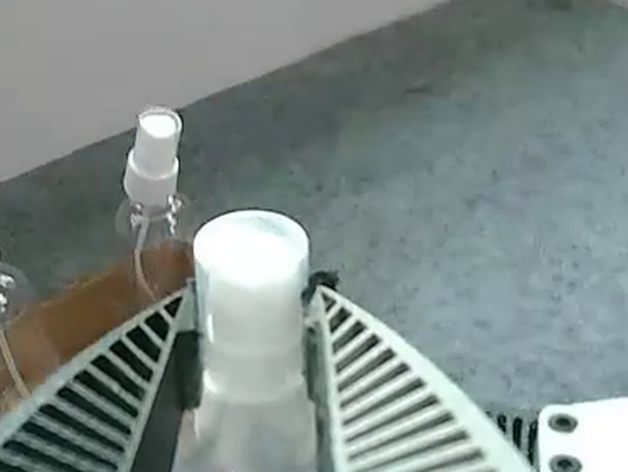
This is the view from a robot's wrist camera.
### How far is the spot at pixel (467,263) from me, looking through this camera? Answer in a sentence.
From the lens, the spot at pixel (467,263) is about 451 mm away.

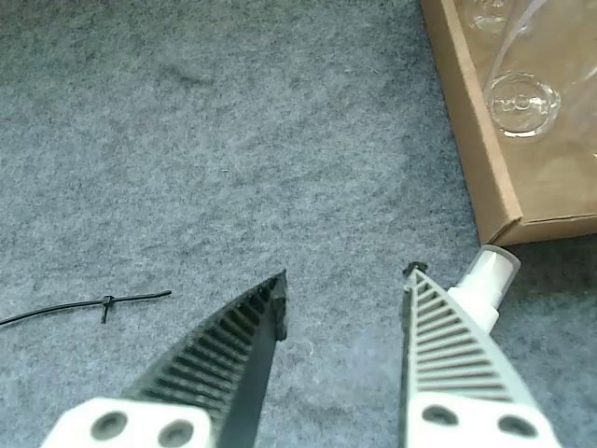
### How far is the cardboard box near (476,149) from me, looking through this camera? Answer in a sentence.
From the lens, the cardboard box near (476,149) is about 176 mm away.

